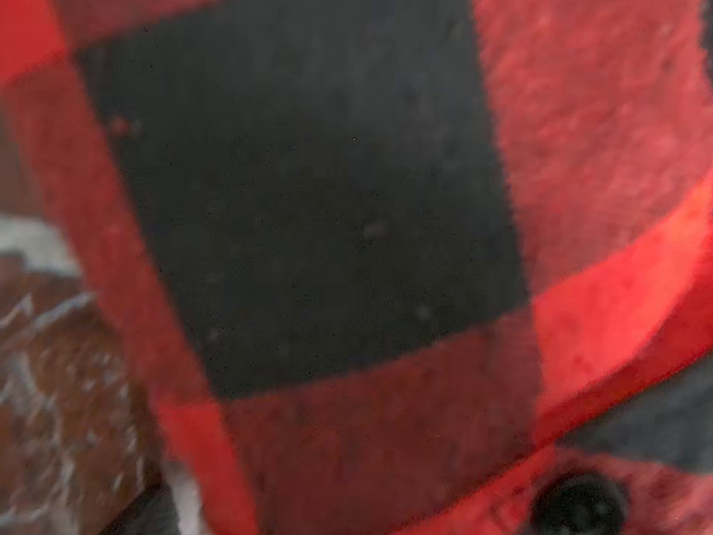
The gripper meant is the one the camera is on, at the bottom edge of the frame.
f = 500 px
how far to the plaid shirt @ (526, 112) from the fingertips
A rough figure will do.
Close to 8 centimetres.
